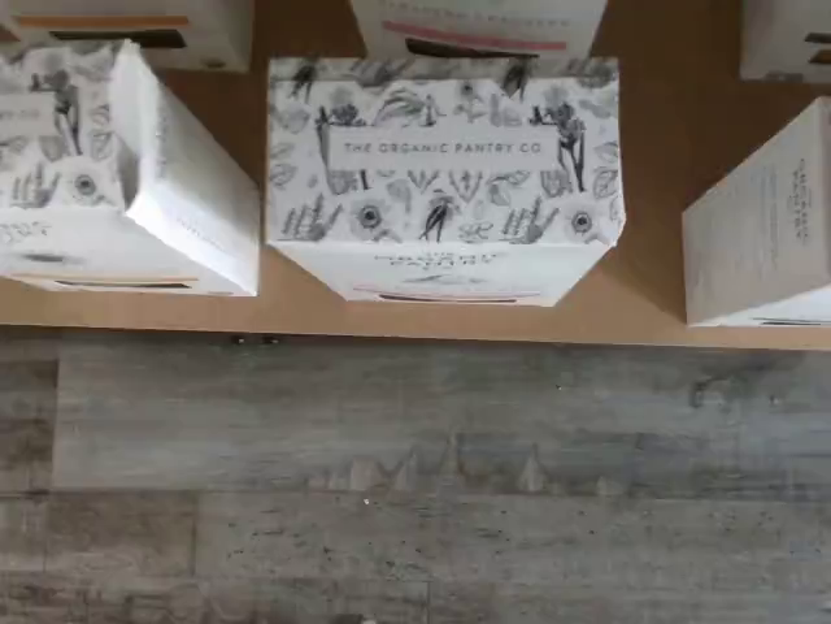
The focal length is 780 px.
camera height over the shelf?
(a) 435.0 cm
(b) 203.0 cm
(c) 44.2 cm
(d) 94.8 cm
(c) 44.2 cm
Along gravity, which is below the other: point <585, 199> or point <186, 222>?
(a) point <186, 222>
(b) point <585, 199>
(a) point <186, 222>
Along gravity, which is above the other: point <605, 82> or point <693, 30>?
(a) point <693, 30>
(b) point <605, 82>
(b) point <605, 82>
